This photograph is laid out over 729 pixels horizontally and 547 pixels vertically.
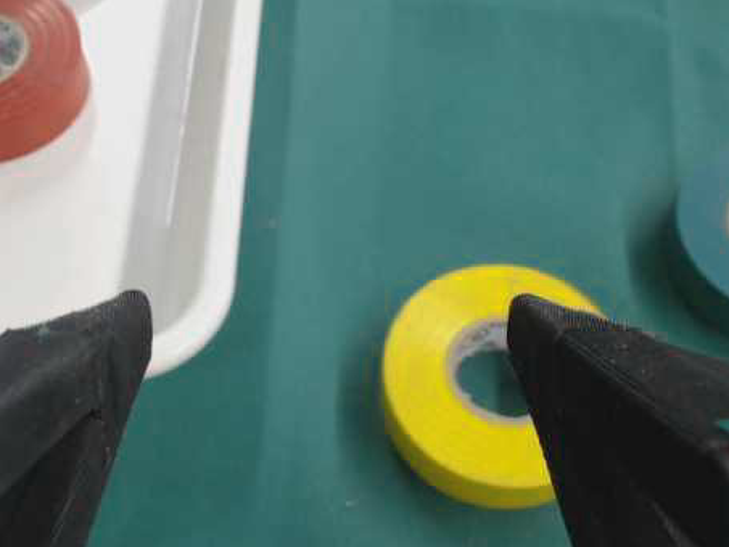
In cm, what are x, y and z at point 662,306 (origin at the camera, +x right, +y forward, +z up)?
(10.0, 34.8, -1.1)

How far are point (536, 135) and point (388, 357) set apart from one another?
12.0 cm

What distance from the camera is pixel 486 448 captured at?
0.296 meters

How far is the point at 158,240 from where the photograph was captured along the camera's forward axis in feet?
1.139

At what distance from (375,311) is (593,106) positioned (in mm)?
124

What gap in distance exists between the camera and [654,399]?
4.43 inches

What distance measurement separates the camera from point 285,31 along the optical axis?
15.83 inches

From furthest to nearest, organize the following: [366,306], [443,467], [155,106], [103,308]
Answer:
1. [155,106]
2. [366,306]
3. [443,467]
4. [103,308]

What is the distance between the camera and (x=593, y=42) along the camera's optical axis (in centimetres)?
41.0

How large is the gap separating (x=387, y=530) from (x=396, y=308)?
2.96 inches

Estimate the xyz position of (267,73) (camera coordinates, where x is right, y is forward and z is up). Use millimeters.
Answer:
(-37, 390, 77)

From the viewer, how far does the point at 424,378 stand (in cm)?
30.7

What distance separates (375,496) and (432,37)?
0.189 m

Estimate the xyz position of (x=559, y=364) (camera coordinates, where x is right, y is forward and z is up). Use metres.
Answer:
(0.027, 0.142, -0.012)

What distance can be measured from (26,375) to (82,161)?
26.0 centimetres

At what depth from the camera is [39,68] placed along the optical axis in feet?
1.166

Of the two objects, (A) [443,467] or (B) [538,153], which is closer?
(A) [443,467]

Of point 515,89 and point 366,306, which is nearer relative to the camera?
point 366,306

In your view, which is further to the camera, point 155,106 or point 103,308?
point 155,106

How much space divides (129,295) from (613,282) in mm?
229

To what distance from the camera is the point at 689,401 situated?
11.1 cm

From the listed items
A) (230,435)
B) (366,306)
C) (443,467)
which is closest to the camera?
(443,467)

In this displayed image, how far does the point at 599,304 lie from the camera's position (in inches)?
13.67
